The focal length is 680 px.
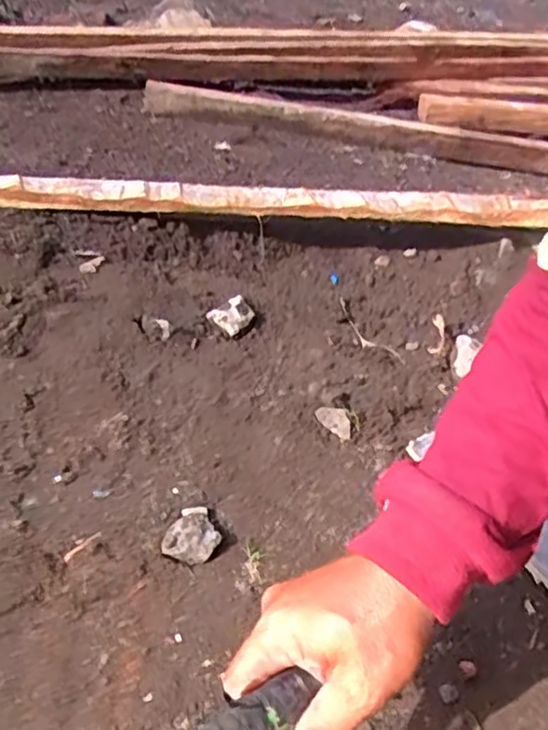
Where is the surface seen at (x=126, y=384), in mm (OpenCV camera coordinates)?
(-139, 19, 639)

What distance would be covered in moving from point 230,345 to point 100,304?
0.14m

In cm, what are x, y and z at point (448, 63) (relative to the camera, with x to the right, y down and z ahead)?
(35.5, -61.1, 139.8)

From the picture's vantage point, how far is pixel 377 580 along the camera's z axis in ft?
1.09

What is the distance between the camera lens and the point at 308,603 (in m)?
0.33

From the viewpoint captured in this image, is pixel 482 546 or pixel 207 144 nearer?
pixel 482 546

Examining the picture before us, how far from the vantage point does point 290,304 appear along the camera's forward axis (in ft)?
2.60

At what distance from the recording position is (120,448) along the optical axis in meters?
0.60

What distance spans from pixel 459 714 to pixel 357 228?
640 millimetres

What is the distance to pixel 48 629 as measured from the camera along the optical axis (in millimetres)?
484

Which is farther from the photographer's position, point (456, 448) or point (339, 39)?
point (339, 39)

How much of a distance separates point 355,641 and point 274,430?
331mm

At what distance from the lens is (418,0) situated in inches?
75.78

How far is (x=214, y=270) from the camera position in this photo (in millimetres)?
823

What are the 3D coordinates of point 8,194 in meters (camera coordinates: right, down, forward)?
(-0.304, -0.195, 0.780)

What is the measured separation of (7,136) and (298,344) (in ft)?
1.81

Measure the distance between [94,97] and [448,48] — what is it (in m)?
0.77

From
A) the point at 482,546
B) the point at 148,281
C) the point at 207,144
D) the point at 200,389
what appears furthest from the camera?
the point at 207,144

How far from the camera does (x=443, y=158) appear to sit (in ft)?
3.87

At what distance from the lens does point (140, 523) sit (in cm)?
55.4

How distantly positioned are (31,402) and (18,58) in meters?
0.71

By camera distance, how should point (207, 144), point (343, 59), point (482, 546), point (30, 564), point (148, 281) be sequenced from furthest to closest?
point (343, 59)
point (207, 144)
point (148, 281)
point (30, 564)
point (482, 546)
